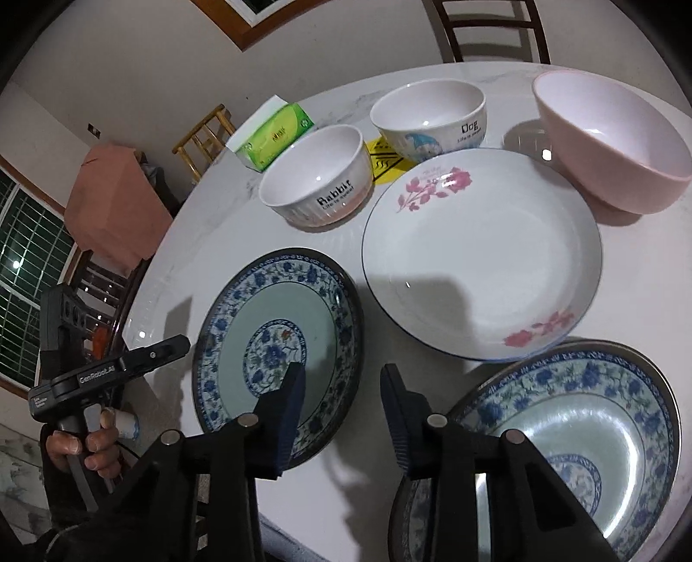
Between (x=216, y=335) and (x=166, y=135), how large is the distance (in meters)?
2.029

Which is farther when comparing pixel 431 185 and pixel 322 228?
pixel 322 228

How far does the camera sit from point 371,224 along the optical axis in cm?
19.4

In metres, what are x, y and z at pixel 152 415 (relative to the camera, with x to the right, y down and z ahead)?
(-1.300, 0.803, 1.357)

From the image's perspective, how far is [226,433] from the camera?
69 mm

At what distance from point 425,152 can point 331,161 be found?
0.373ft

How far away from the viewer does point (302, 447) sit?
15.9 centimetres

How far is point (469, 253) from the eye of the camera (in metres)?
0.177

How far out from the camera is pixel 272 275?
25.1 centimetres

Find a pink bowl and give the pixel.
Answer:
(605, 142)

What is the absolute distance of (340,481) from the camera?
15.3 cm

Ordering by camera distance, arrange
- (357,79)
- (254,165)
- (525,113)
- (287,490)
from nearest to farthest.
(287,490) → (525,113) → (254,165) → (357,79)

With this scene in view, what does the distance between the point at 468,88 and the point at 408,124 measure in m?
0.081

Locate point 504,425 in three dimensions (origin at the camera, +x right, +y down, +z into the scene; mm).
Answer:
(90, 70, 115)

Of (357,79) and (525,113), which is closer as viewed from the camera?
(525,113)

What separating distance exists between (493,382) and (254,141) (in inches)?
18.04

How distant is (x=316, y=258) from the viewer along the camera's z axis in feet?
0.718

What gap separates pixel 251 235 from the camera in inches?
13.01
